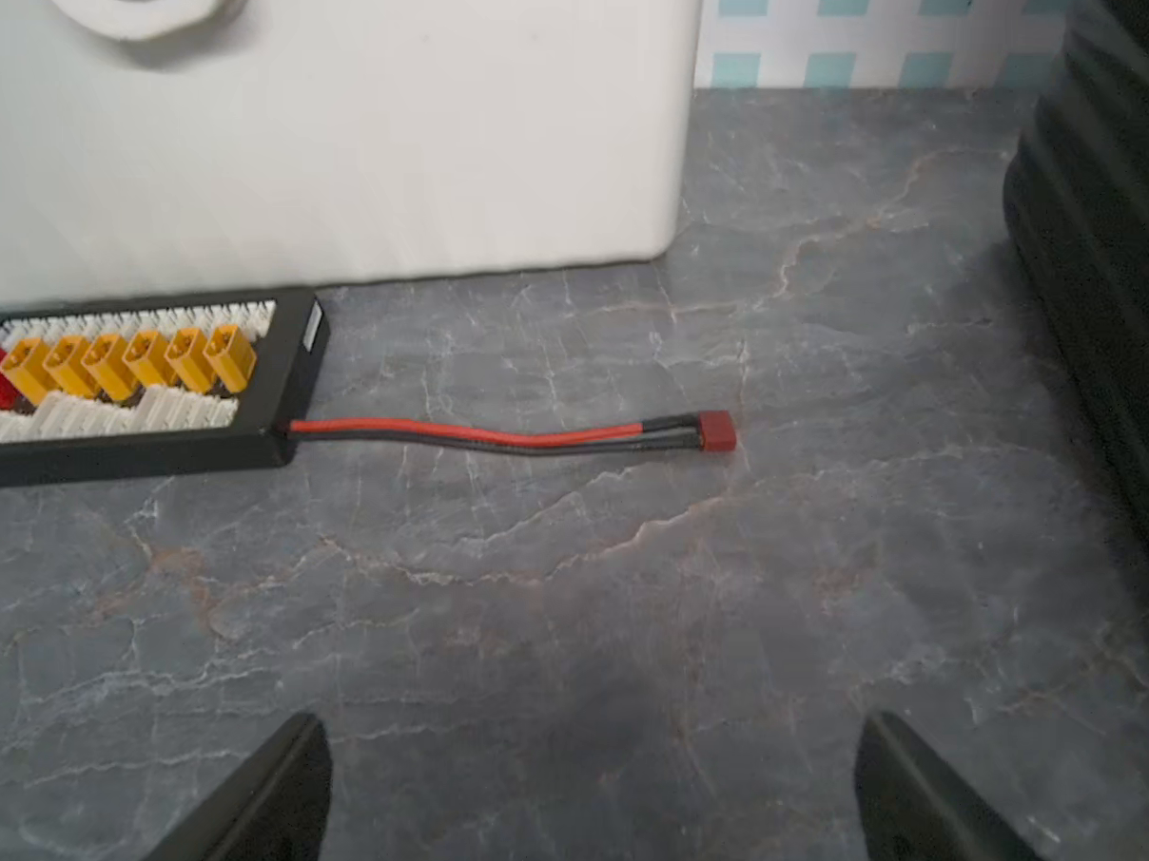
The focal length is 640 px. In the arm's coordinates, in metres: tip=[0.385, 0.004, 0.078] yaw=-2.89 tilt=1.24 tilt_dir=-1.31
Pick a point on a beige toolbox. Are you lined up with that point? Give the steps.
Beige toolbox: pixel (356, 134)
Where the gripper would land if lowered vertically: (588, 853)
Offset right in the image ≈ -0.075 m
Offset up in the image ≈ 0.180 m
Image right, in the arm's axes = (cos(yaw), sin(yaw)) = (cos(-2.89), sin(-2.89)) = (-0.969, -0.249)
Image up, in the arm's axes = (-sin(yaw), cos(yaw)) = (0.249, -0.969)
Move = offset right × image right + offset up × image up = -0.075 × (-0.969, -0.249) + 0.180 × (0.249, -0.969) = (0.117, -0.156) m
New position = tip + move = (0.385, 0.004) + (0.117, -0.156) = (0.502, -0.152) m
Distance to move = √(0.117² + (-0.156)²) = 0.195 m
Lined up (within 0.02 m)? 0.195 ≥ 0.02, so no
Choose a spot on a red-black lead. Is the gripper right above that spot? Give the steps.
Red-black lead: pixel (515, 436)
Where the gripper would land if lowered vertically: (588, 853)
Offset right in the image ≈ -0.022 m
Offset up in the image ≈ 0.107 m
Image right, in the arm's axes = (cos(yaw), sin(yaw)) = (cos(-2.89), sin(-2.89)) = (-0.969, -0.249)
Image up, in the arm's axes = (-sin(yaw), cos(yaw)) = (0.249, -0.969)
Move = offset right × image right + offset up × image up = -0.022 × (-0.969, -0.249) + 0.107 × (0.249, -0.969) = (0.048, -0.098) m
New position = tip + move = (0.385, 0.004) + (0.048, -0.098) = (0.433, -0.094) m
Distance to move = √(0.048² + (-0.098)²) = 0.109 m
Lined up (within 0.02 m)? 0.109 ≥ 0.02, so no
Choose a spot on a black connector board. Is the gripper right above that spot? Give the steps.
Black connector board: pixel (89, 390)
Where the gripper would land if lowered vertically: (588, 853)
Offset right in the image ≈ -0.171 m
Offset up in the image ≈ 0.126 m
Image right, in the arm's axes = (cos(yaw), sin(yaw)) = (cos(-2.89), sin(-2.89)) = (-0.969, -0.249)
Image up, in the arm's axes = (-sin(yaw), cos(yaw)) = (0.249, -0.969)
Move = offset right × image right + offset up × image up = -0.171 × (-0.969, -0.249) + 0.126 × (0.249, -0.969) = (0.197, -0.080) m
New position = tip + move = (0.385, 0.004) + (0.197, -0.080) = (0.582, -0.076) m
Distance to move = √(0.197² + (-0.080)²) = 0.213 m
Lined up (within 0.02 m)? 0.213 ≥ 0.02, so no
